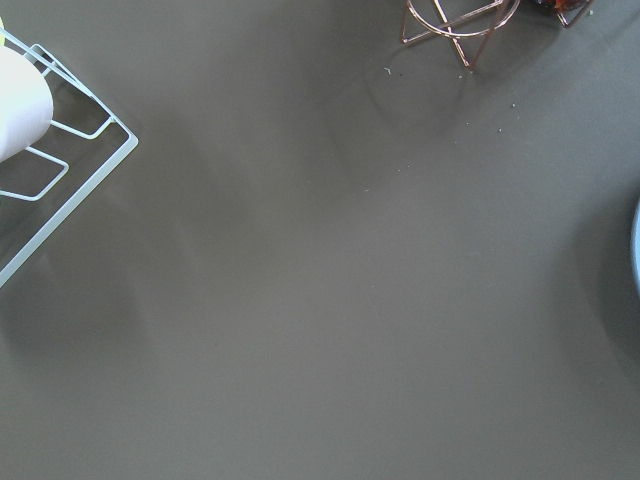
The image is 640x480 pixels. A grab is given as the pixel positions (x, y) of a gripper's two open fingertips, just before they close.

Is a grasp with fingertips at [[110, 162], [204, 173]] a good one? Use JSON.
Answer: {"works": false, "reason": "misses"}

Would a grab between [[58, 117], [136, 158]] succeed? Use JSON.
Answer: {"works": true}

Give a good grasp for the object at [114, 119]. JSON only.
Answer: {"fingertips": [[51, 132], [148, 137]]}

